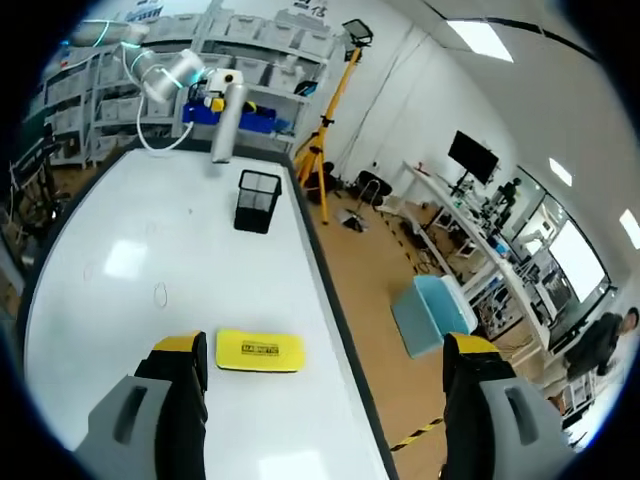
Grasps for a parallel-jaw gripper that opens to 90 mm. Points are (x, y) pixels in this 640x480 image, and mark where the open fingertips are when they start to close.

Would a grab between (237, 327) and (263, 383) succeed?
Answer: Yes

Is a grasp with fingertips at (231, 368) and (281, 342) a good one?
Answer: No

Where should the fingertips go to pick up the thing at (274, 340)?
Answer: [[258, 331], [260, 381]]

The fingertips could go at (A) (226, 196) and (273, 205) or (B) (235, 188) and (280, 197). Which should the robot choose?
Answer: B

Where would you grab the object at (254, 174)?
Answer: [[236, 187], [280, 199]]

